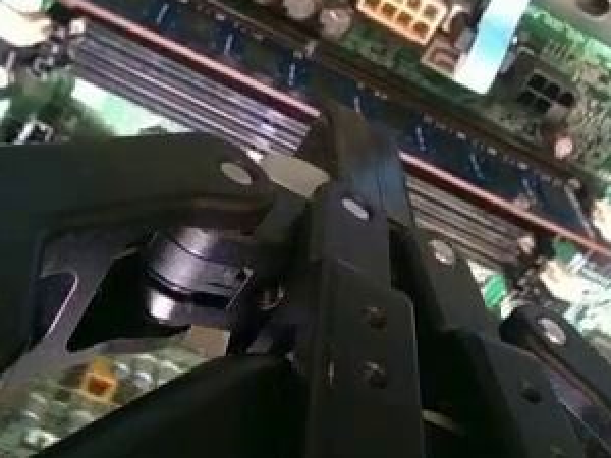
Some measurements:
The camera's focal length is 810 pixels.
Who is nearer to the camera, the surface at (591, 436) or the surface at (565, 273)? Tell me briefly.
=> The surface at (591, 436) is closer to the camera.
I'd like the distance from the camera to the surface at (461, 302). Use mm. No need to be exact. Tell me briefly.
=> The depth is 114 mm.
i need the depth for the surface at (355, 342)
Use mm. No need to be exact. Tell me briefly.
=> About 86 mm.
